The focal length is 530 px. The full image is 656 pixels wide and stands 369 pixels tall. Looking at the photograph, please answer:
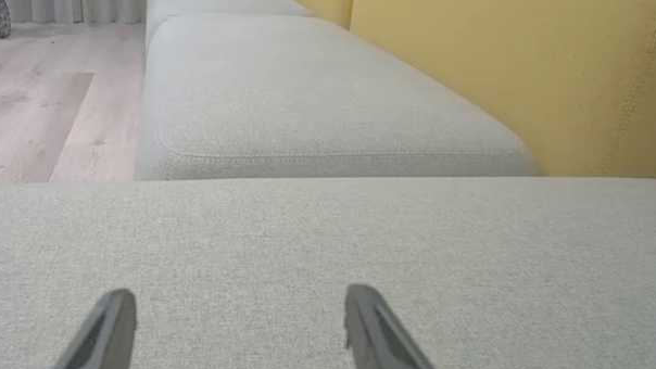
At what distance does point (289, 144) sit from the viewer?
0.711 metres

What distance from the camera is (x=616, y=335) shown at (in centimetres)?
34.0

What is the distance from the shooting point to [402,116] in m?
0.808

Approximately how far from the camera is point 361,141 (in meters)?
0.741

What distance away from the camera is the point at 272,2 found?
200.4cm

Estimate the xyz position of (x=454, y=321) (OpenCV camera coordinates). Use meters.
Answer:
(0.076, 0.084, 0.333)

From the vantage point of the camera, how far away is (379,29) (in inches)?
59.23

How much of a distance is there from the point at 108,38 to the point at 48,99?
1259mm

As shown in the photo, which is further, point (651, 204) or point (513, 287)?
point (651, 204)

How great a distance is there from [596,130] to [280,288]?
610mm

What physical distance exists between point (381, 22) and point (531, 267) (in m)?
1.193

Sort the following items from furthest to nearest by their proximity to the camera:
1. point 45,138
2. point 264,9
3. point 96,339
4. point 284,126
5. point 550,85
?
point 264,9 → point 45,138 → point 550,85 → point 284,126 → point 96,339

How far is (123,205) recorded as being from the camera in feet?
1.455

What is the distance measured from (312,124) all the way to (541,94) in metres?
0.370

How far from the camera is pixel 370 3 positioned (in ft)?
5.104

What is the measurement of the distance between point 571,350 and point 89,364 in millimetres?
313

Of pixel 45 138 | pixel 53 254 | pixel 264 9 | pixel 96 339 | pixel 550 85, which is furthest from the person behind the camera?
pixel 264 9

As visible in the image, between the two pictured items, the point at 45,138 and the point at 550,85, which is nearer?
the point at 550,85

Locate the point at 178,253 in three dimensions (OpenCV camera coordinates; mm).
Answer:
(-108, 49, 371)

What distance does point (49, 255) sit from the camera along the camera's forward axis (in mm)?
356

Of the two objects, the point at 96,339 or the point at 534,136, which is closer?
the point at 96,339

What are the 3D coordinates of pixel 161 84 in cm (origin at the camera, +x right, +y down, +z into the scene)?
(-29.7, -18.1, 94.2)

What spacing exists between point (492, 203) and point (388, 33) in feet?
3.367
